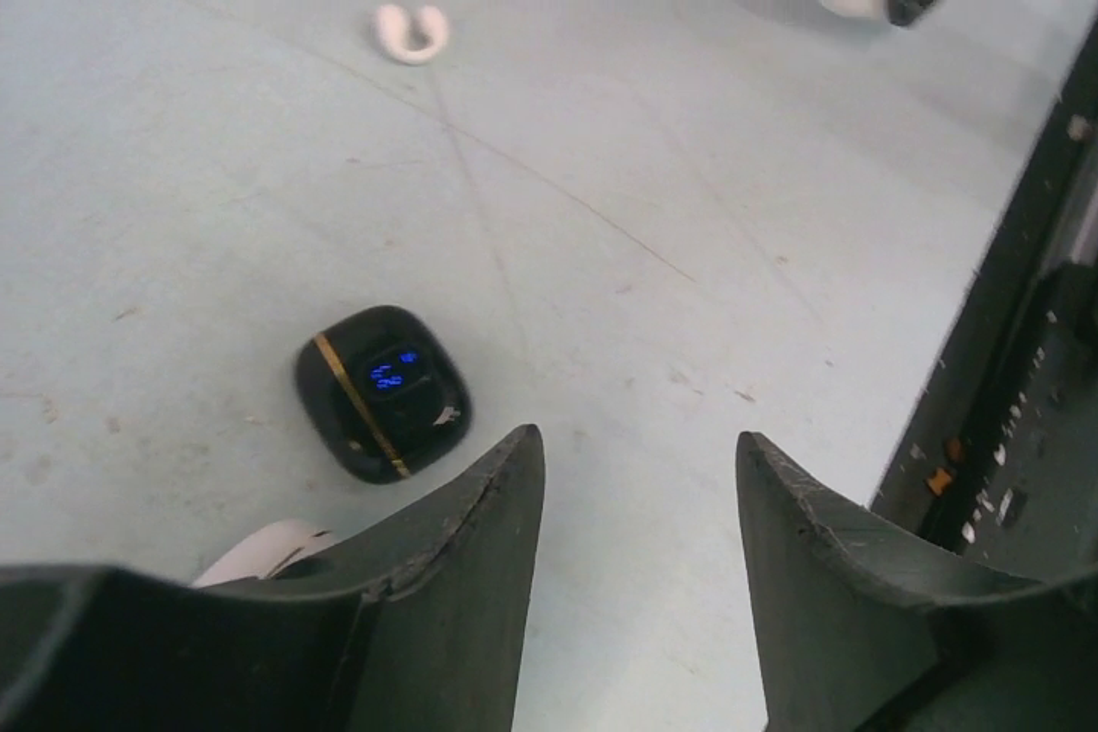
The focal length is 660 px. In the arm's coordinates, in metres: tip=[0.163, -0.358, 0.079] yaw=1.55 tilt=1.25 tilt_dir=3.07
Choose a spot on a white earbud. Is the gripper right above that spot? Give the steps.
White earbud: at (410, 31)
Going straight down, the gripper lands at: (602, 497)
Offset right in the image ≈ -0.081 m
Offset up in the image ≈ 0.178 m
Image right, in the arm's axes = (cos(yaw), sin(yaw)) = (cos(1.55), sin(1.55)) = (0.021, 1.000)
Image up, in the arm's axes = (-sin(yaw), cos(yaw)) = (-1.000, 0.021)
Move = offset right × image right + offset up × image up = -0.081 × (0.021, 1.000) + 0.178 × (-1.000, 0.021) = (-0.180, -0.077) m
Goal = tip + move = (0.163, -0.358) + (-0.180, -0.077) = (-0.017, -0.435) m
Length of the move = √((-0.180)² + (-0.077)²) = 0.196 m
Lined up (within 0.02 m)? 0.196 ≥ 0.02, so no
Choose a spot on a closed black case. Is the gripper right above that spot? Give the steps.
Closed black case: at (382, 394)
Going straight down, the gripper lands at: (602, 497)
Offset right in the image ≈ -0.069 m
Offset up in the image ≈ 0.025 m
Image right, in the arm's axes = (cos(yaw), sin(yaw)) = (cos(1.55), sin(1.55)) = (0.021, 1.000)
Image up, in the arm's axes = (-sin(yaw), cos(yaw)) = (-1.000, 0.021)
Move = offset right × image right + offset up × image up = -0.069 × (0.021, 1.000) + 0.025 × (-1.000, 0.021) = (-0.026, -0.068) m
Goal = tip + move = (0.163, -0.358) + (-0.026, -0.068) = (0.137, -0.426) m
Length of the move = √((-0.026)² + (-0.068)²) = 0.073 m
Lined up (within 0.02 m)? 0.073 ≥ 0.02, so no
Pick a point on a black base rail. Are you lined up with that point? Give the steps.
Black base rail: at (1060, 383)
Going straight down, the gripper lands at: (602, 497)
Offset right in the image ≈ 0.179 m
Offset up in the image ≈ 0.047 m
Image right, in the arm's axes = (cos(yaw), sin(yaw)) = (cos(1.55), sin(1.55)) = (0.021, 1.000)
Image up, in the arm's axes = (-sin(yaw), cos(yaw)) = (-1.000, 0.021)
Move = offset right × image right + offset up × image up = 0.179 × (0.021, 1.000) + 0.047 × (-1.000, 0.021) = (-0.043, 0.180) m
Goal = tip + move = (0.163, -0.358) + (-0.043, 0.180) = (0.120, -0.178) m
Length of the move = √((-0.043)² + 0.180²) = 0.185 m
Lined up (within 0.02 m)? 0.185 ≥ 0.02, so no
